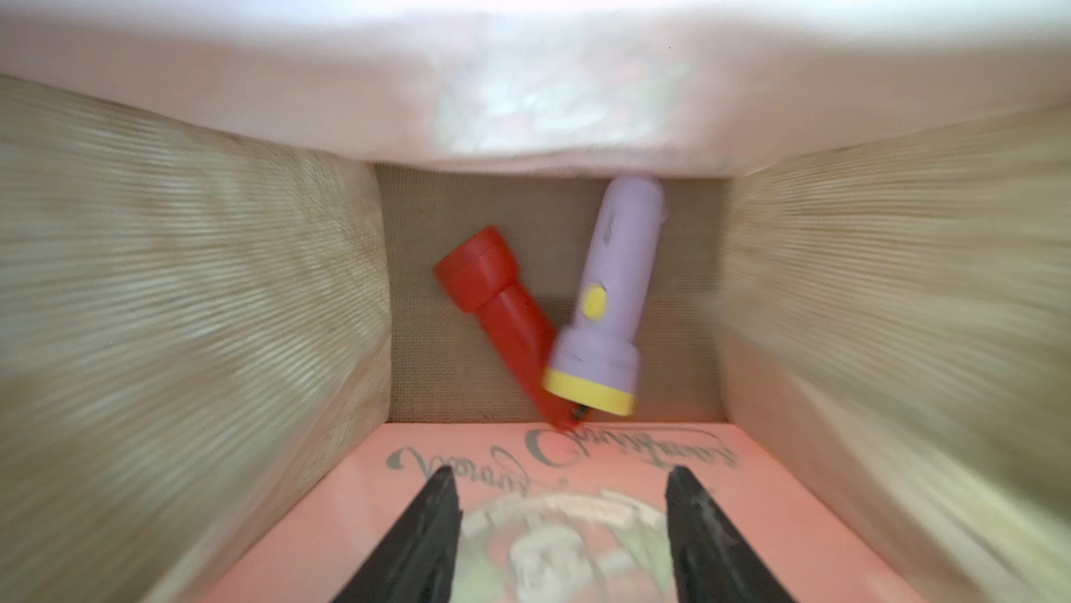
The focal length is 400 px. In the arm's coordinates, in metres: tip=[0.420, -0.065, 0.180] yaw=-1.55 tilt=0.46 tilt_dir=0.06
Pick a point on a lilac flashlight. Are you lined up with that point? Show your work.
Lilac flashlight: at (593, 367)
Spot straight below the gripper: (565, 353)
Error right in the image ≈ 0.015 m
Error up in the image ≈ -0.005 m
Image right, in the arm's axes = (cos(yaw), sin(yaw)) = (cos(-1.55), sin(-1.55)) = (0.021, -1.000)
Image up, in the arm's axes = (-sin(yaw), cos(yaw)) = (1.000, 0.021)
Move = error right × image right + error up × image up = 0.015 × (0.021, -1.000) + (-0.005) × (1.000, 0.021) = (-0.005, -0.015) m
Goal = tip + move = (0.420, -0.065) + (-0.005, -0.015) = (0.415, -0.080) m
Distance to move = √((-0.005)² + (-0.015)²) = 0.016 m
Lined up (within 0.02 m)? 0.016 < 0.02, so yes
